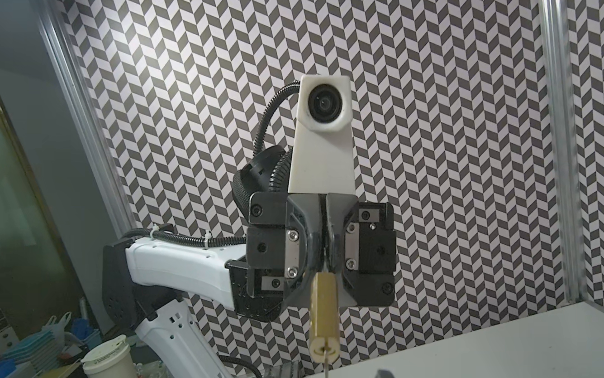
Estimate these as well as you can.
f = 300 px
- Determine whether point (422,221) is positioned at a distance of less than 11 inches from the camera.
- no
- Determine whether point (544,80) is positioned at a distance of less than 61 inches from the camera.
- yes
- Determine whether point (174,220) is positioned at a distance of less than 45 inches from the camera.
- yes
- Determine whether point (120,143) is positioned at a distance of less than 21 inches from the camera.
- no
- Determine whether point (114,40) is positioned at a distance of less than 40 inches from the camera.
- yes
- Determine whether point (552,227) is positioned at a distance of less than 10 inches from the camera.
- no
